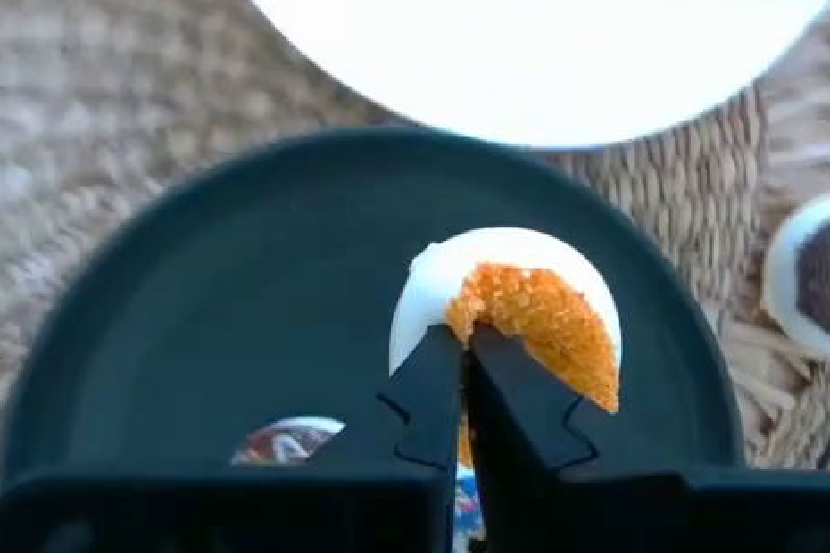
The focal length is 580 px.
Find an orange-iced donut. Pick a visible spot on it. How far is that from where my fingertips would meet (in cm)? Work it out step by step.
Where the fingertips would meet: at (462, 355), depth: about 11.0 cm
Orange-iced donut: at (520, 323), depth: about 10.6 cm
Ahead = object depth - fingertip depth = 10.6 - 11.0 = -0.4 cm
Right of the fingertips: about 1.0 cm
Down from the fingertips: about -0.6 cm
Total distance = sqrt(ahead^2 + right^2 + down^2) = sqrt((-0.4)^2 + 1.0^2 + (-0.6)^2) = 1.2 cm
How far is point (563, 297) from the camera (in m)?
0.107
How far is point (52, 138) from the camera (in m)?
0.168
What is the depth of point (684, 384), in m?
0.169
